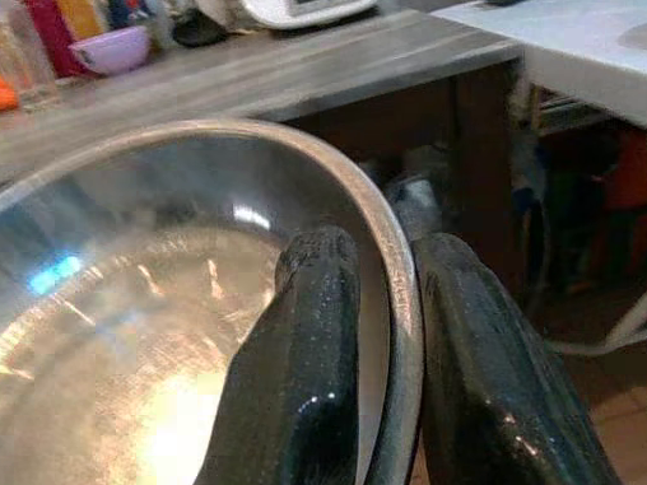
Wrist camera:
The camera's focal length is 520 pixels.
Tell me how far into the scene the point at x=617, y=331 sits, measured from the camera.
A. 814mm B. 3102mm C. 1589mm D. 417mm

A

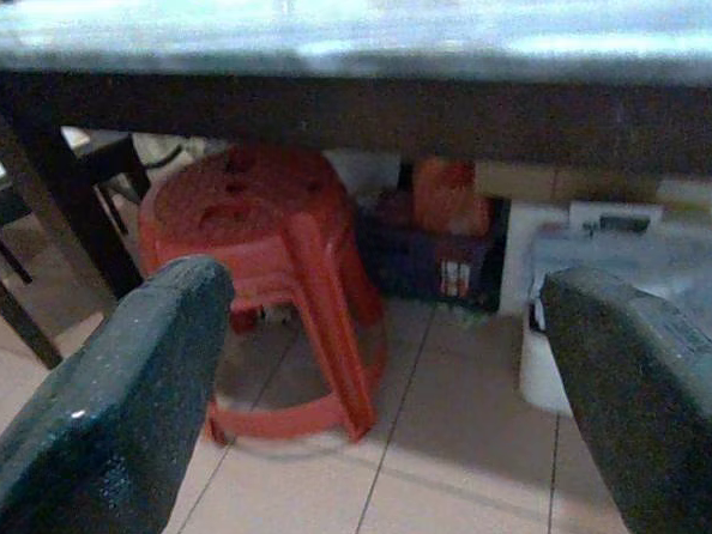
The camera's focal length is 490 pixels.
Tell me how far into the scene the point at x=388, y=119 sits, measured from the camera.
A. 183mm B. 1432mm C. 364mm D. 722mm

C

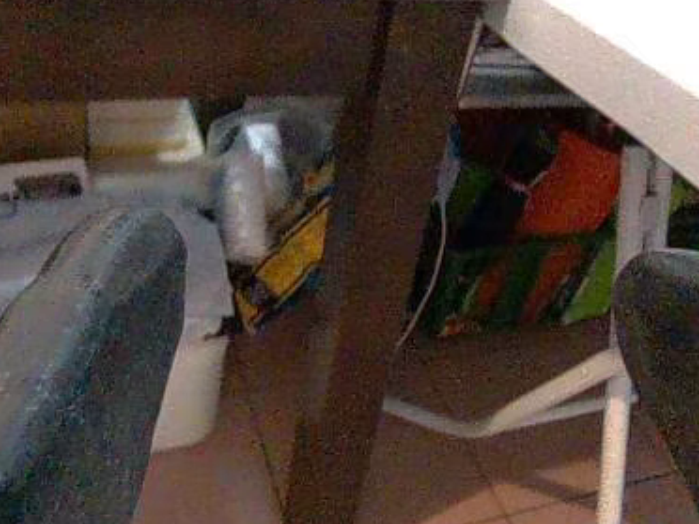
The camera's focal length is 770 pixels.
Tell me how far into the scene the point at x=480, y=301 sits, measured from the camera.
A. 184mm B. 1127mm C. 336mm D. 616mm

B

